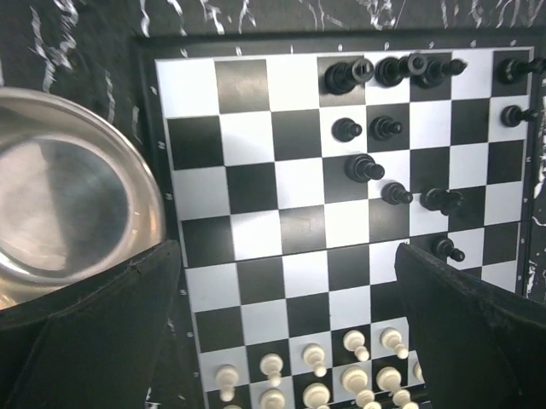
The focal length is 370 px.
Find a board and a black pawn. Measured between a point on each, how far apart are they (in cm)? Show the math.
Board: at (289, 232), depth ≈ 25.1 cm
Black pawn: at (363, 169), depth ≈ 24.1 cm
Gap across the image ≈ 6.3 cm
Depth gap = 25.1 − 24.1 = 1.0 cm
Distance = √(gap across the image² + depth gap²) = √(6.3² + 1.0²) = 6.4 cm
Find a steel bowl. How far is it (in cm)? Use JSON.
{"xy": [50, 209], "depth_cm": 22.9}
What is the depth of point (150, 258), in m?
0.121
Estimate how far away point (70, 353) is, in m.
0.076
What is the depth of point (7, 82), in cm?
21.3
